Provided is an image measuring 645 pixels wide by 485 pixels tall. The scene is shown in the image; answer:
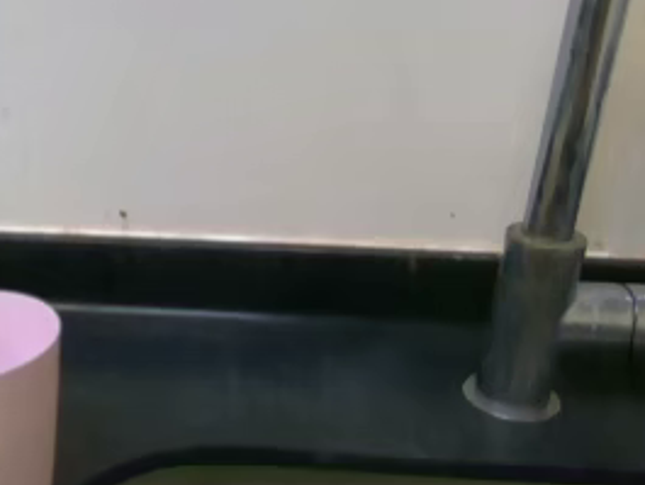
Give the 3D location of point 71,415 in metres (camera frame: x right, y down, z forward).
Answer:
(-0.128, 0.088, 0.388)

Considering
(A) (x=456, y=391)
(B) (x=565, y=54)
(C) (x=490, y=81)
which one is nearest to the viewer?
(B) (x=565, y=54)

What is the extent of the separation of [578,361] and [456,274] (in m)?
0.085

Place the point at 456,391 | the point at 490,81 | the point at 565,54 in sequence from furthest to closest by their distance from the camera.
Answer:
the point at 490,81 > the point at 456,391 > the point at 565,54

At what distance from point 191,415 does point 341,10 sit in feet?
0.776

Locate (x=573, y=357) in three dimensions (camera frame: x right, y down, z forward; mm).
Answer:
(141, 67, 479)

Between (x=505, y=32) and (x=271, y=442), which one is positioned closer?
(x=271, y=442)

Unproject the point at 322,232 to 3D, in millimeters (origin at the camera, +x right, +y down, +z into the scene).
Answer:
(-2, -5, 507)

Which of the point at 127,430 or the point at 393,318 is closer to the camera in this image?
the point at 127,430

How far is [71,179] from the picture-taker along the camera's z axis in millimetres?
484

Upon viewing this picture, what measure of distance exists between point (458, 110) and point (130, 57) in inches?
7.55

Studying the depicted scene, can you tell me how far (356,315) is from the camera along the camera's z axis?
511 mm

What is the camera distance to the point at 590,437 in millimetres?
415

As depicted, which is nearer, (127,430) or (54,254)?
(127,430)

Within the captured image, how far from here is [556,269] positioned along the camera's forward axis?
0.401 m

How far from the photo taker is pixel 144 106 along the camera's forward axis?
0.472 meters

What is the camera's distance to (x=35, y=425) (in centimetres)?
30.0

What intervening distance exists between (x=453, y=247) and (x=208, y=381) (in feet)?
0.593

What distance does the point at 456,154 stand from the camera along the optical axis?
1.623 ft

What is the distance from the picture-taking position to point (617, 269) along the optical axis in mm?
517

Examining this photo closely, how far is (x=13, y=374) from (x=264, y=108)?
247 millimetres

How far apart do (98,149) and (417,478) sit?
0.266 meters

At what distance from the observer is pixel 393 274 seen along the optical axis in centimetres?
50.3
